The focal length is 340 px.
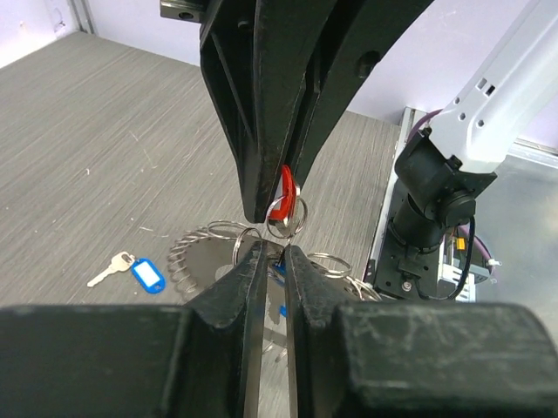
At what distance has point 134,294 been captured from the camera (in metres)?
0.36

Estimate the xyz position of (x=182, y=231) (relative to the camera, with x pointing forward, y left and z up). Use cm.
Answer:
(42.3, 11.9, -2.6)

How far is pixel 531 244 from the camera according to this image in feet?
1.51

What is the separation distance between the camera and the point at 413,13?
9.6cm

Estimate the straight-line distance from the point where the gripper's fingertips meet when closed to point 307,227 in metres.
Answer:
0.30

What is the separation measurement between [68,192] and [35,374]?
1.600ft

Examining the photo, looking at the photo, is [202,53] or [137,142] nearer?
[202,53]

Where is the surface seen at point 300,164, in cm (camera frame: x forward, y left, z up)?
(13.3, -0.8, 1.8)

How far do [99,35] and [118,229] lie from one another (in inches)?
23.40

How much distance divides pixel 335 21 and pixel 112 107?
0.56 m

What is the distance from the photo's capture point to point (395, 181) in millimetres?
516

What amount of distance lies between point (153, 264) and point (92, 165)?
19.4 cm

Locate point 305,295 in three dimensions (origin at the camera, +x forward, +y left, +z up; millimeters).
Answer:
(86, -7, -21)

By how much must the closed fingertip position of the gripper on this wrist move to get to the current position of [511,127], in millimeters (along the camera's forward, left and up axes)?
(143, -203, 89)

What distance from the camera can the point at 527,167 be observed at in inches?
22.34

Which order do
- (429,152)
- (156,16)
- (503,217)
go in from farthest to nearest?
(156,16), (503,217), (429,152)

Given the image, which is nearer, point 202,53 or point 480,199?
point 202,53

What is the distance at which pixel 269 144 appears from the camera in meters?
0.12

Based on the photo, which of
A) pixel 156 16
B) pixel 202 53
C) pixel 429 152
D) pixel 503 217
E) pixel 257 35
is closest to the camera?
pixel 257 35

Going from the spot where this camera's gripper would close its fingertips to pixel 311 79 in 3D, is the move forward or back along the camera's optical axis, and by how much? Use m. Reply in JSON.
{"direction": "back", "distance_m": 0.034}

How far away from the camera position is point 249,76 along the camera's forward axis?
13.1 centimetres

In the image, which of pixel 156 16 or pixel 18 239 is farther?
pixel 156 16

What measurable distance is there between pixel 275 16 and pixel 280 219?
0.07m

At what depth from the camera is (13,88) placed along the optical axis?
57.7 cm

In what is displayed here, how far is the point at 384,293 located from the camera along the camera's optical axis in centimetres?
39.0

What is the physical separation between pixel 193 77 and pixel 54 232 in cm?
39.1

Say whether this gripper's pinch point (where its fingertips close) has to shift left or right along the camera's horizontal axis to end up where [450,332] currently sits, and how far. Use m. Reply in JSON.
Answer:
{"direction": "right", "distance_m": 0.019}
